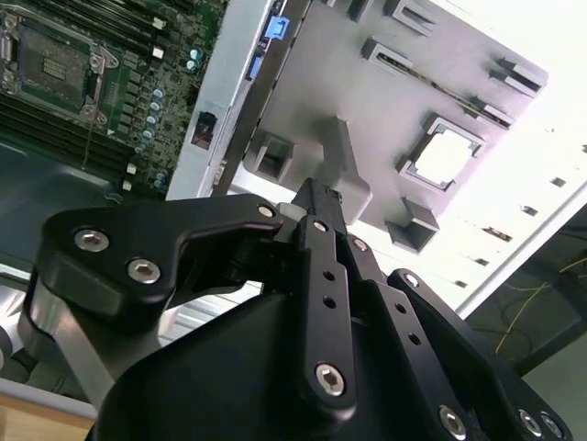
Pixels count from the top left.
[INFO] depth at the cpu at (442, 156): 0.346 meters.
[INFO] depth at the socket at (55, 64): 0.315 meters.
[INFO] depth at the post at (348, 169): 0.247 meters.
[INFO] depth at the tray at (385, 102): 0.336 meters.
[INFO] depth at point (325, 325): 0.075 meters.
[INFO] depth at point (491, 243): 0.423 meters.
